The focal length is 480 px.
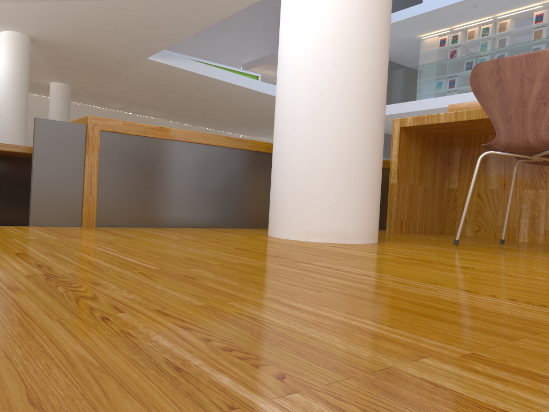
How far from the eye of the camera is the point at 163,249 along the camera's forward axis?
118cm

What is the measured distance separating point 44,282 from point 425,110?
992 centimetres

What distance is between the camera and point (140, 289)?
0.68 metres

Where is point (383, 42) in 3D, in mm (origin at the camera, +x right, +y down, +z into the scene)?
(397, -594, 1729)

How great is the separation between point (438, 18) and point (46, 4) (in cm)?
757

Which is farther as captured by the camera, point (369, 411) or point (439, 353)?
point (439, 353)

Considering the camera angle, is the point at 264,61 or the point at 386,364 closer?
the point at 386,364

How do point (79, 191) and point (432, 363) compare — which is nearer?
point (432, 363)

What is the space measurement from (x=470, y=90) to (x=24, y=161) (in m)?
7.94

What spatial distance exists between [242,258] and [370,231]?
29.9 inches

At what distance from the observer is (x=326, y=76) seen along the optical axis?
165cm

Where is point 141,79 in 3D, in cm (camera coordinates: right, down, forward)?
(-273, -260, 978)

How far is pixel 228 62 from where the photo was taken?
14.8 metres

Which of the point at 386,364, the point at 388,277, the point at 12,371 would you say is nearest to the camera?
the point at 12,371

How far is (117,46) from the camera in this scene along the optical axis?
7.89 metres

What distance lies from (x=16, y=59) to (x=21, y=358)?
8225 mm

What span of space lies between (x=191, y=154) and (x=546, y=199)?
1.72 m

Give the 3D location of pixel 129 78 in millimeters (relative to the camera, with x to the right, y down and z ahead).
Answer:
(-2965, -2614, 9719)

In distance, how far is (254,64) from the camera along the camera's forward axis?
47.6 ft

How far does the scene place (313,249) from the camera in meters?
1.41

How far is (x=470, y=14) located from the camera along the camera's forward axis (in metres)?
9.73

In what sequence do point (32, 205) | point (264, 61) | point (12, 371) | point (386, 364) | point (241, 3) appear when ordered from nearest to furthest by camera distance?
point (12, 371) < point (386, 364) < point (32, 205) < point (241, 3) < point (264, 61)

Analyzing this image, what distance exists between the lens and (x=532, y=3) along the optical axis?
29.7 feet
